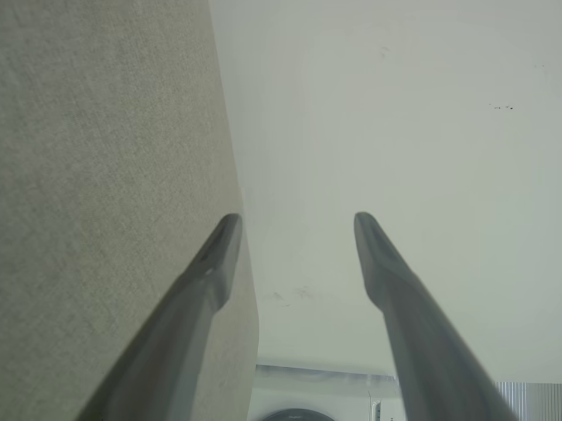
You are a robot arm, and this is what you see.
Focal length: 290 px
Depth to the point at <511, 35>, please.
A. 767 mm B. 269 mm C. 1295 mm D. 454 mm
D.
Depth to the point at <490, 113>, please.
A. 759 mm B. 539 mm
B.
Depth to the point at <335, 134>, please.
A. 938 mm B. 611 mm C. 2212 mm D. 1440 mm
B.
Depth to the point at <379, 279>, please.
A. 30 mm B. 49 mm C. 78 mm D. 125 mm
C.
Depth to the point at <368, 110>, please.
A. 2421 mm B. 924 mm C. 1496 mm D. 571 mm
D.
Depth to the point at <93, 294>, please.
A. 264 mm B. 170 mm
B.
